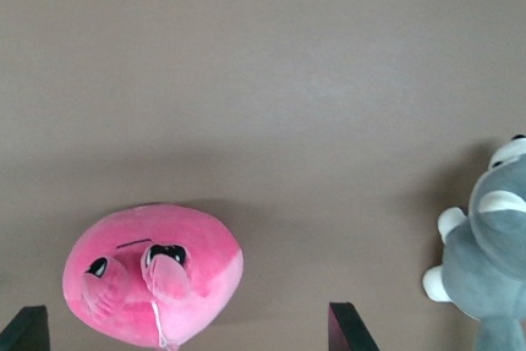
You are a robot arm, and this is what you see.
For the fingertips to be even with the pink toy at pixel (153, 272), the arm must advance 22.7 cm.
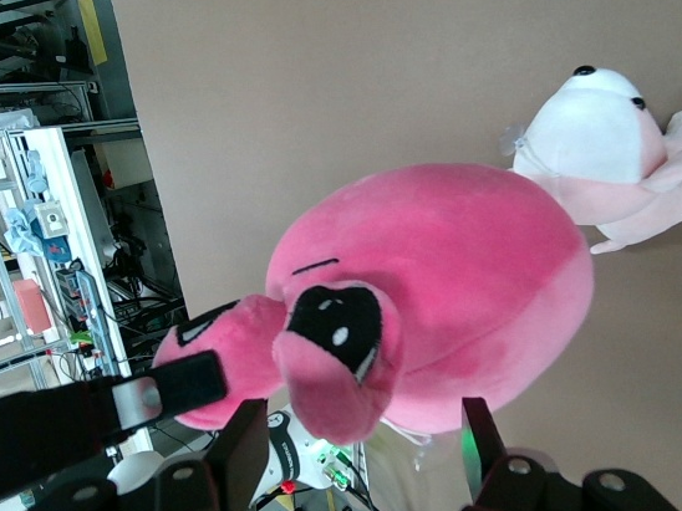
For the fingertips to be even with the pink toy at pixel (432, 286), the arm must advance 5.1 cm.
